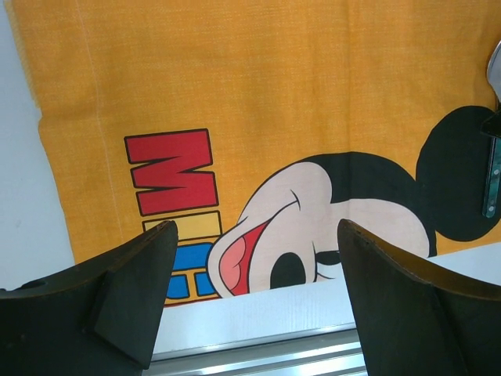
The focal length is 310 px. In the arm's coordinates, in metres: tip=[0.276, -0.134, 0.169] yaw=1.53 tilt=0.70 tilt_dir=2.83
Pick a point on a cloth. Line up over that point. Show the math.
Cloth: at (256, 123)
Where the gripper would land: (223, 177)
Error right in the image ≈ 0.031 m
Error up in the image ≈ 0.051 m
Image right, in the arm's axes = (cos(yaw), sin(yaw)) = (cos(1.53), sin(1.53)) = (0.041, 0.999)
Image up, in the arm's axes = (-sin(yaw), cos(yaw)) = (-0.999, 0.041)
Move = error right · image right + error up · image up = 0.031 · (0.041, 0.999) + 0.051 · (-0.999, 0.041) = (-0.050, 0.033) m
Target = tip + move = (0.276, -0.134) + (-0.050, 0.033) = (0.226, -0.101) m
Length of the move = √((-0.050)² + 0.033²) = 0.060 m
Lined up before the move (within 0.02 m)? 0.060 ≥ 0.02, so no
